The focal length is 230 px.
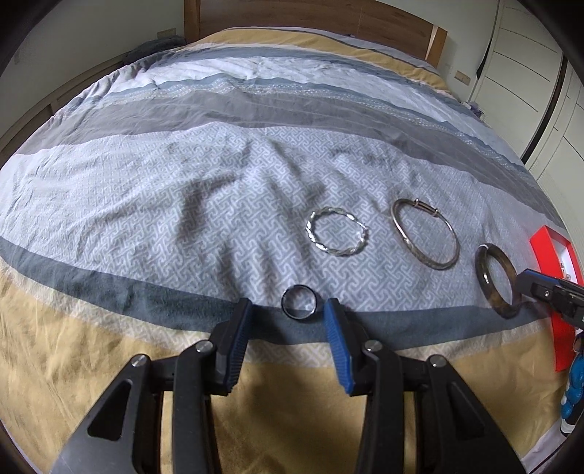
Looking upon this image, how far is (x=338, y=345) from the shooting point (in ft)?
0.275

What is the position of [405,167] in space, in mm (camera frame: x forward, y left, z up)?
(200, -121, 81)

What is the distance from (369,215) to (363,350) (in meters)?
0.105

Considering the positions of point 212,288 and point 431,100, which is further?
point 431,100

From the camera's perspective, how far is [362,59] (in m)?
0.784

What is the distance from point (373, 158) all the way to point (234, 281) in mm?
175

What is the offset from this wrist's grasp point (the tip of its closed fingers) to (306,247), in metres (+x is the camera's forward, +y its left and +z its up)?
(0.002, -0.010, 0.034)

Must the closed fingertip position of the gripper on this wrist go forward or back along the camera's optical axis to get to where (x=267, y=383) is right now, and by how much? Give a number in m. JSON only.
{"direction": "back", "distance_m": 0.041}

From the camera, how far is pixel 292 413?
0.268 ft

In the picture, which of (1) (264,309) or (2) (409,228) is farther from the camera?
(2) (409,228)

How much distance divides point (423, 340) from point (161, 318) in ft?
0.484

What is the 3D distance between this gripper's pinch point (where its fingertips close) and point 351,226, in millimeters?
65

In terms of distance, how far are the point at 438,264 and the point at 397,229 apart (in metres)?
0.042

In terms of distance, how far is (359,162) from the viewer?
0.631ft

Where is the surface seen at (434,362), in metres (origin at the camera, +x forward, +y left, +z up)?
(0.061, -0.054, -0.043)

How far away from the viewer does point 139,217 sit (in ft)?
0.428

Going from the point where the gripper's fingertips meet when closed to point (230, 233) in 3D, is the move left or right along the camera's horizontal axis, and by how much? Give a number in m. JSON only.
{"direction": "left", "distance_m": 0.035}

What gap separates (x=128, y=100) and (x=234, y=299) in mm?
464

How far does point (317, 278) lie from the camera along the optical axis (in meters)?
0.123

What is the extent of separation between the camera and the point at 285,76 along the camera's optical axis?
371 millimetres

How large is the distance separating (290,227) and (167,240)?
0.077 m

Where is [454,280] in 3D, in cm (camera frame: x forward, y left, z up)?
(13.2, -12.3, -2.6)

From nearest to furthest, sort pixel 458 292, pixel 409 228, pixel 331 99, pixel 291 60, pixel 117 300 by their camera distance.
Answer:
1. pixel 117 300
2. pixel 458 292
3. pixel 409 228
4. pixel 331 99
5. pixel 291 60

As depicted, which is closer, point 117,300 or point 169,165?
point 117,300

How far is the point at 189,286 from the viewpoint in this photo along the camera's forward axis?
0.111 m

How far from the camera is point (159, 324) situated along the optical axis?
0.320ft

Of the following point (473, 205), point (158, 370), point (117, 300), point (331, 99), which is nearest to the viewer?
point (158, 370)
